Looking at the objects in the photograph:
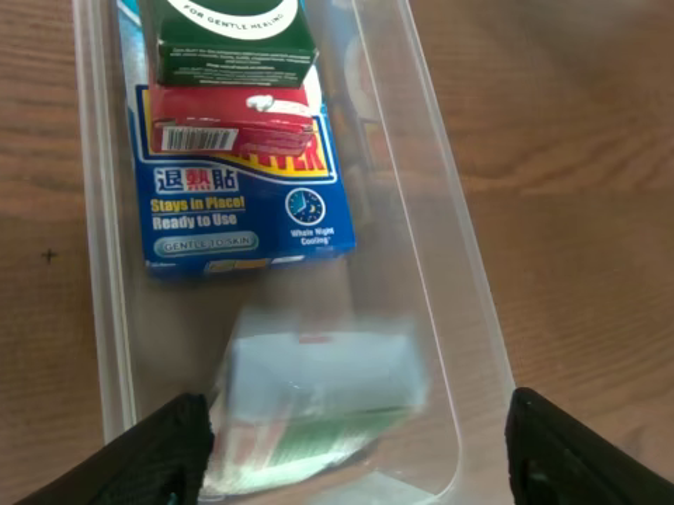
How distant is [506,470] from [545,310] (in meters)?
0.110

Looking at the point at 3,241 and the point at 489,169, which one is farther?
the point at 489,169

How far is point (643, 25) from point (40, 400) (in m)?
0.635

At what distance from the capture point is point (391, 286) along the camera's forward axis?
0.893ft

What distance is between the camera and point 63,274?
0.686 ft

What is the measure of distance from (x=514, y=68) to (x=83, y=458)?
400 millimetres

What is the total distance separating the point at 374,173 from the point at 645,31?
1.373ft

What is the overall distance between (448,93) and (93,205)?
25.3 centimetres

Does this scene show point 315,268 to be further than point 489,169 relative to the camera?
No

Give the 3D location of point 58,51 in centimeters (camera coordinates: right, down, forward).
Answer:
(-14.5, -10.5, 23.9)

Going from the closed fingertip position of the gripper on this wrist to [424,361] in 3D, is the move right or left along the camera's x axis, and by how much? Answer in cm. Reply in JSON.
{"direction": "right", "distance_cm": 5.0}

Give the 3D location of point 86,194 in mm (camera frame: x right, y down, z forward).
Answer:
(-121, -28, 223)

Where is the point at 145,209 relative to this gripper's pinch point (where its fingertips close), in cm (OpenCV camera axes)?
(-8.4, -5.2, 10.3)

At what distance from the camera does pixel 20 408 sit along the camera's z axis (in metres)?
0.188

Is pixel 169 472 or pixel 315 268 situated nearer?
pixel 169 472

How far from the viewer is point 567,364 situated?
307mm

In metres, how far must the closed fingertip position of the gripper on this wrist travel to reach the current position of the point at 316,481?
0.150

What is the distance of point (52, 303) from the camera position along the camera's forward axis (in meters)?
0.204

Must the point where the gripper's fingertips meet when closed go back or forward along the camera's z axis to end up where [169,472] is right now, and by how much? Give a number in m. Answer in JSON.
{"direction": "back", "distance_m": 0.017}

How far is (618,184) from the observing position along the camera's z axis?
1.275 ft

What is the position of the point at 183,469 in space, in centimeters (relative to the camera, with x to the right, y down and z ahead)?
(-2.8, 4.0, 8.4)

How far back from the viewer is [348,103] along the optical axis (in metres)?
0.302

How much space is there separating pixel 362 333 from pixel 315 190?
8.4 centimetres

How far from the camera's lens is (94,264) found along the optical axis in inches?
8.46

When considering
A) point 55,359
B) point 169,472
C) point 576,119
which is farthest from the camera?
point 576,119

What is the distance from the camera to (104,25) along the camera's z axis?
252 mm

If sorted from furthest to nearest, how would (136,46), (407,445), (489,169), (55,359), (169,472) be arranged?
(489,169) → (407,445) → (136,46) → (55,359) → (169,472)
